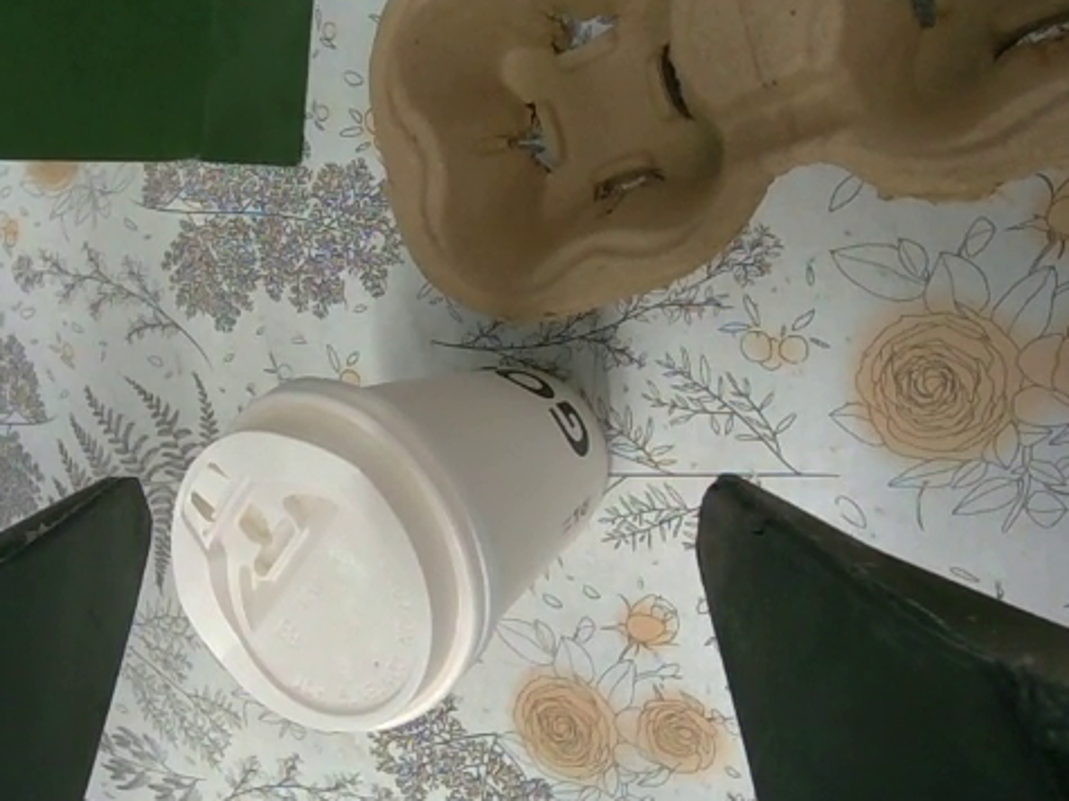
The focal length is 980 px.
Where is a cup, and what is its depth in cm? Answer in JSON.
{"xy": [383, 502], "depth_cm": 21.2}
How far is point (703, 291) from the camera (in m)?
0.291
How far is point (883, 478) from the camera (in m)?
0.274
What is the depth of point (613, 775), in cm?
33.8
